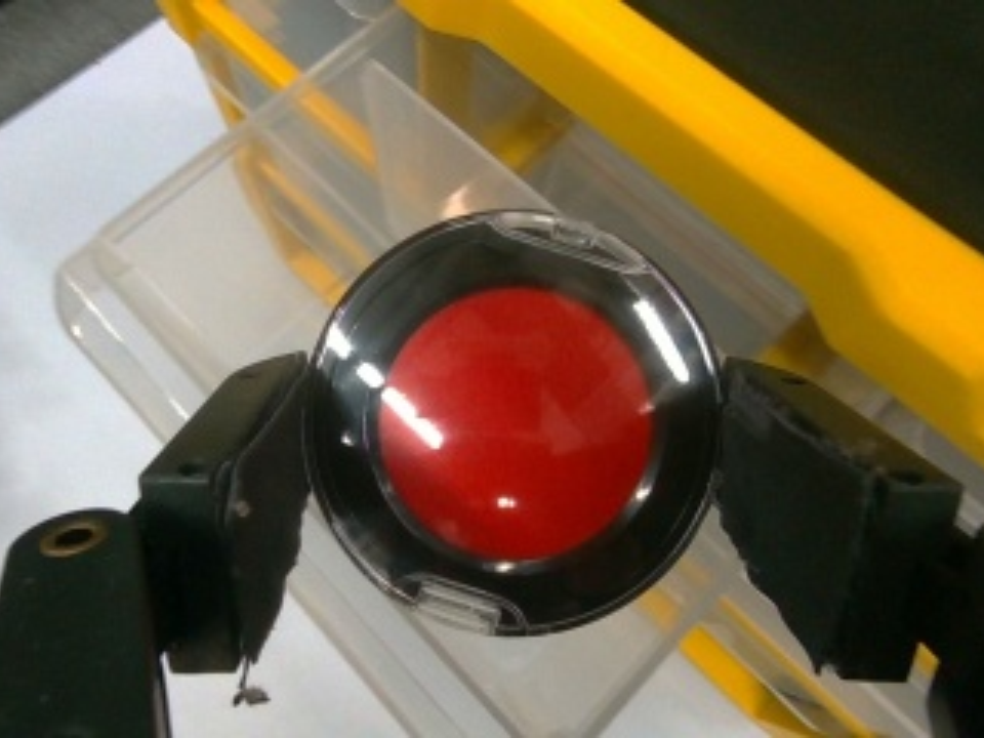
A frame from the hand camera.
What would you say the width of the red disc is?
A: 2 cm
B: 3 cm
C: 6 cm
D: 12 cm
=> B
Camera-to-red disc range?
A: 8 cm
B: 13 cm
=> A
